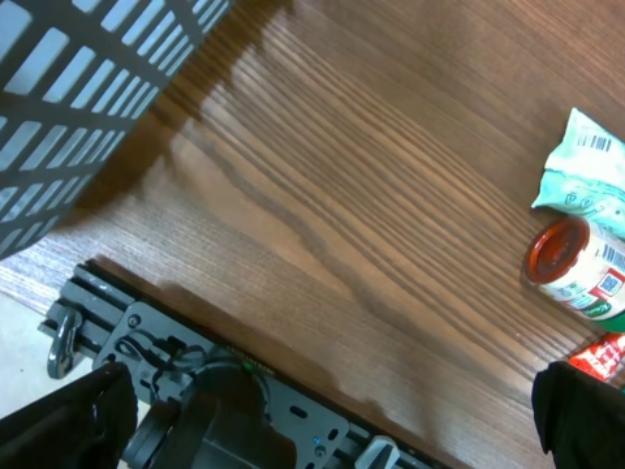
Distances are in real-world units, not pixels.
distance point (501, 279) to point (527, 50) - 19.4 cm
more distant: point (501, 279) or point (81, 451) - point (501, 279)
sensor-to-point (397, 87) distance - 33.8 cm
lens-to-point (527, 50) distance - 33.5 cm
camera range to point (22, 236) - 26.4 cm
measured depth of point (146, 241) - 35.4 cm
distance camera to point (214, 108) - 34.0 cm
Euclidean point (22, 236)–point (81, 451) - 22.7 cm
